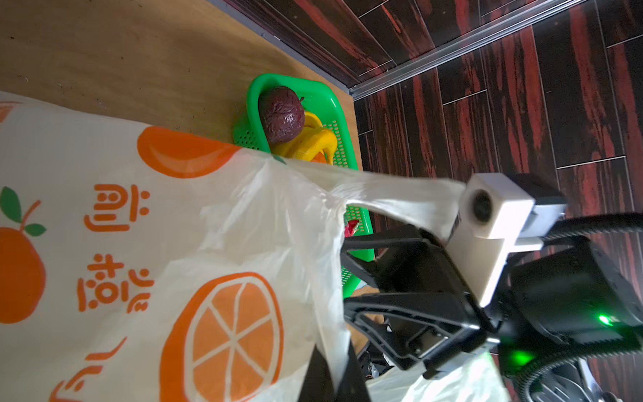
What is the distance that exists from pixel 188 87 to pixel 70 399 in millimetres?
352

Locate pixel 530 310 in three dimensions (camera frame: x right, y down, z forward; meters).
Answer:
(0.165, 0.081, 0.185)

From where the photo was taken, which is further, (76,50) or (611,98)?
(611,98)

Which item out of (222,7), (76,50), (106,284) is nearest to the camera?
(106,284)

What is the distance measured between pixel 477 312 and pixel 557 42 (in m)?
0.733

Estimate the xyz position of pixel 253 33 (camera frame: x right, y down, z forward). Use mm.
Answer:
(-130, -302, 489)

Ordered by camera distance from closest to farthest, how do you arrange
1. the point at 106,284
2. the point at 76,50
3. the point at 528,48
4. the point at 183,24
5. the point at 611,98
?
the point at 106,284 < the point at 76,50 < the point at 183,24 < the point at 611,98 < the point at 528,48

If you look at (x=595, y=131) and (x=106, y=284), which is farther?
(x=595, y=131)

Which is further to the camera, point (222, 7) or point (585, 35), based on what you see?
point (585, 35)

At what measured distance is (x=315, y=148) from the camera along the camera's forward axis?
41.5 cm

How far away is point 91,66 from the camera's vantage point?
0.925 ft

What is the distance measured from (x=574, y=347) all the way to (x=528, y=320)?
31 mm

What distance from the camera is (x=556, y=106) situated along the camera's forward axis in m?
0.565

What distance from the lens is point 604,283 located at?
0.154 meters

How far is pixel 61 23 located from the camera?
0.882 feet

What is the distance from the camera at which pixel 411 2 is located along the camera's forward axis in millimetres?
506

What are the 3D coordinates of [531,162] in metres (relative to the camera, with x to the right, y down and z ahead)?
(0.521, -0.089, 0.592)

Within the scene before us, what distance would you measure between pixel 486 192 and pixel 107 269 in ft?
0.714

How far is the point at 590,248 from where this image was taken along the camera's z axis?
0.168 m

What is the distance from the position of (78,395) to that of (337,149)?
1.614ft

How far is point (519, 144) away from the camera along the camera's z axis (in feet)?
1.985

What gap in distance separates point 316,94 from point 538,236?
0.416m

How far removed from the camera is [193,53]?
382mm
